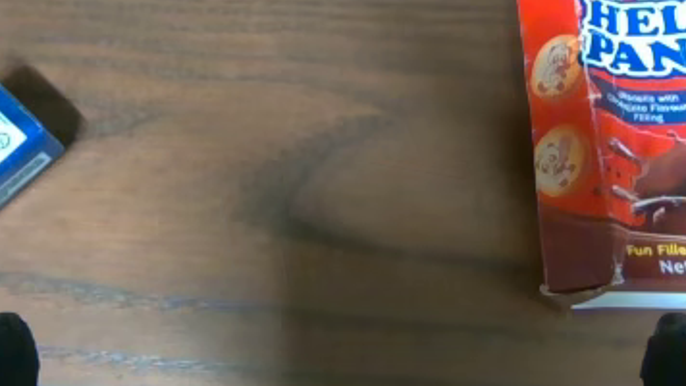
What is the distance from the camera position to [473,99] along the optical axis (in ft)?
0.739

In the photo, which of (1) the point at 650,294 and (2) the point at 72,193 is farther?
(2) the point at 72,193

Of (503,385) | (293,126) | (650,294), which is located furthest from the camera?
(293,126)

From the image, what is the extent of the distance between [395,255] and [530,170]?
57 millimetres

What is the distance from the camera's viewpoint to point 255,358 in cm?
19.7

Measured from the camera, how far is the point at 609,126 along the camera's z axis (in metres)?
0.179

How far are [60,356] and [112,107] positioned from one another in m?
0.083

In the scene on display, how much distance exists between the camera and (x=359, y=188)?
0.702ft

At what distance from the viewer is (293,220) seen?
21.0 centimetres

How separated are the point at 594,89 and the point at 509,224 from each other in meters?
0.054

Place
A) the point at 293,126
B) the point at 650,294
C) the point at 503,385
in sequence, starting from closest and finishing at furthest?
the point at 650,294 < the point at 503,385 < the point at 293,126

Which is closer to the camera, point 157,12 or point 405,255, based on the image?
point 405,255

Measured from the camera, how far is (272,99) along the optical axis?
22.2cm

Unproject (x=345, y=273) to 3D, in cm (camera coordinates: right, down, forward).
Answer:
(0.1, 2.5, 20.6)

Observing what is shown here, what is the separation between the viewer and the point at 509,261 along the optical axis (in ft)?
0.686

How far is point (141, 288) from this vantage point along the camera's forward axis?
0.202 metres

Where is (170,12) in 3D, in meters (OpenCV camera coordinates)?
(-0.065, -0.068, 0.231)

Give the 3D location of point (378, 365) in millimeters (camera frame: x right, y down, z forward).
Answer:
(11, 53, 198)

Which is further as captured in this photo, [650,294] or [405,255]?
[405,255]

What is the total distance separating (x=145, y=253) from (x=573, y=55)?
14.9 cm

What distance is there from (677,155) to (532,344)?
0.072m

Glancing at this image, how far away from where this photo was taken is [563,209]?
7.20 inches

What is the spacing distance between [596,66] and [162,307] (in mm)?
152
